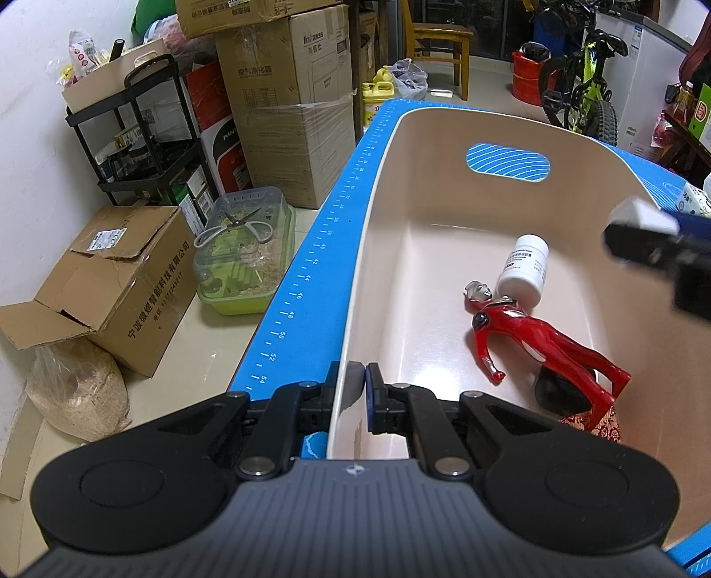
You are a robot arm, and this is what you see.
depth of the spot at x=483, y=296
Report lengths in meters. 0.243 m
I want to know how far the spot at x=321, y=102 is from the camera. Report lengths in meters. 0.833 m
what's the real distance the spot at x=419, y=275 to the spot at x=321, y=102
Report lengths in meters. 0.779 m
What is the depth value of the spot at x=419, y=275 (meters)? 0.276 m
